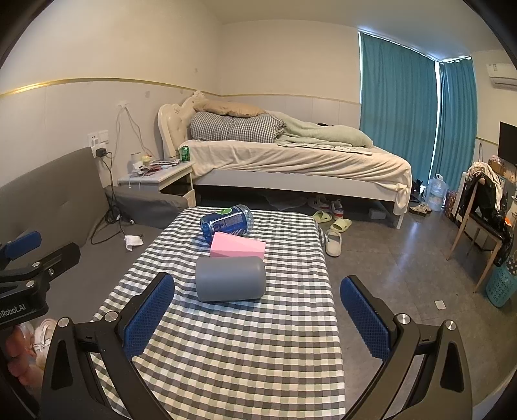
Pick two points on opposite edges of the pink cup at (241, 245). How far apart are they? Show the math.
Real span ≈ 9.7 cm
Edge pixels: (211, 244), (265, 246)
Span in the image = √((265 - 211)² + (246 - 244)²) = 54 px
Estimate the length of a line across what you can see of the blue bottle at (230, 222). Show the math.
Real span ≈ 12.0 cm
Edge pixels: (201, 230), (252, 216)
Span in the image = √((252 - 201)² + (230 - 216)²) = 53 px
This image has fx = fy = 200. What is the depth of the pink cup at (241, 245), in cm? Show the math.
Distance = focal length · real span / span in the image = 200 · 9.7 / 54 = 35.9 cm
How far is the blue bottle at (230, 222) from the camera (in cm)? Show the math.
Distance = focal length · real span / span in the image = 200 · 12.0 / 53 = 45.3 cm
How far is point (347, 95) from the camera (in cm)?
226.3
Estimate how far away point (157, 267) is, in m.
0.356
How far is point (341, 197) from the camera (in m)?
1.736
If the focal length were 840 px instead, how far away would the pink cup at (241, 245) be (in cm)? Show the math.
Distance = focal length · real span / span in the image = 840 · 9.7 / 54 = 150.9 cm
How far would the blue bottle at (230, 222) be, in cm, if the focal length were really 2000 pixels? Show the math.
Distance = focal length · real span / span in the image = 2000 · 12.0 / 53 = 452.8 cm
